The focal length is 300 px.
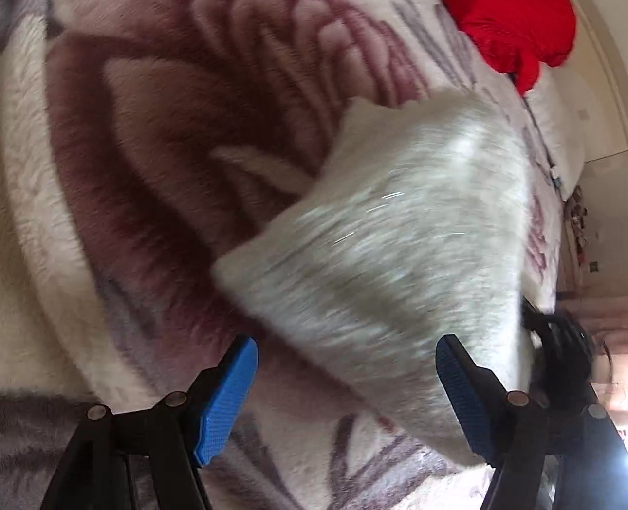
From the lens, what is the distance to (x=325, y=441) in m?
0.176

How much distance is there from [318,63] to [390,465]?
35.0cm

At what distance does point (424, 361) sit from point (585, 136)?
1481 mm

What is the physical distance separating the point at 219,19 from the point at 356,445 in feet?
1.074

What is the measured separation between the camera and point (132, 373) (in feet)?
0.378

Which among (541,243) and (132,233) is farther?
(541,243)

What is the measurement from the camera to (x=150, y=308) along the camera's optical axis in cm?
12.7

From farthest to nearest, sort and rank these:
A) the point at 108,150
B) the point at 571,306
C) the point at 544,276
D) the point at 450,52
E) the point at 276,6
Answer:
the point at 571,306
the point at 544,276
the point at 450,52
the point at 276,6
the point at 108,150

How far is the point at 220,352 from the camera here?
0.479 ft

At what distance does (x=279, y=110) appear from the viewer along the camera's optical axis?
183 millimetres

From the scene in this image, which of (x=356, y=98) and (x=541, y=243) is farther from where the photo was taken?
(x=541, y=243)

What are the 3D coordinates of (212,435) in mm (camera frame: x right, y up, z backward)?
(-30, -50, -69)

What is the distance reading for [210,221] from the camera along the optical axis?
0.151 metres

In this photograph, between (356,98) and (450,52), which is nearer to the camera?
(356,98)

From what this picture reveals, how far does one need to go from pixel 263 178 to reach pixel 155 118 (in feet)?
0.245

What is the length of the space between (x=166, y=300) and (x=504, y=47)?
92.5cm

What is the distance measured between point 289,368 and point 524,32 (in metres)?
0.969

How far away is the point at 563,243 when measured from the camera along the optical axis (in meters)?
1.008

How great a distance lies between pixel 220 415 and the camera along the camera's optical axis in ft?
0.252

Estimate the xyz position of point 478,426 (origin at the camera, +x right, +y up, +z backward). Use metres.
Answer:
(0.045, -0.049, -0.064)

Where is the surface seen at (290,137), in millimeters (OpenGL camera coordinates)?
(-16, 78, -188)

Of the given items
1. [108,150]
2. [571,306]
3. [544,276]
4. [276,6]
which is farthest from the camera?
[571,306]

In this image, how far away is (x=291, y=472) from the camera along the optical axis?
15.6 centimetres
